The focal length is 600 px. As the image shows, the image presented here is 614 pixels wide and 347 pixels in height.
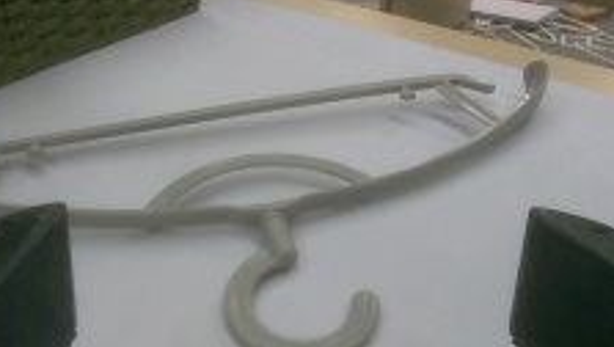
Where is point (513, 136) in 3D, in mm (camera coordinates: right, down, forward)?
(125, -22, 383)

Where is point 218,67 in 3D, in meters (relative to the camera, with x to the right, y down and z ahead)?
(-0.067, -0.079, 0.447)

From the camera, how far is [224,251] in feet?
0.927

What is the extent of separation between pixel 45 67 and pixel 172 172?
6.79 inches

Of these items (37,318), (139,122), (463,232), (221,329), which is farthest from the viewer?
(139,122)

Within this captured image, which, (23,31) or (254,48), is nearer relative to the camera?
(23,31)

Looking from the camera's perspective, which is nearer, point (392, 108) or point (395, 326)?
point (395, 326)

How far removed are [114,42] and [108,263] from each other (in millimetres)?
264

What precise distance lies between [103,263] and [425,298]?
0.482ft

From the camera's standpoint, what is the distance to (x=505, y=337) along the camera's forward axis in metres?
0.250

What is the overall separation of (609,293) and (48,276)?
0.077 meters

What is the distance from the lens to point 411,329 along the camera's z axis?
0.822ft

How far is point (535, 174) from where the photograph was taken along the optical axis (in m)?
0.348

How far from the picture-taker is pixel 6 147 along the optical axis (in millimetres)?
336

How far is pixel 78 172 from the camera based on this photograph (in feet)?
1.083

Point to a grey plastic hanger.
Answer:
[249,188]

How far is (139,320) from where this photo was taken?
244 millimetres

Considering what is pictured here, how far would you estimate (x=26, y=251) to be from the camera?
0.253 feet
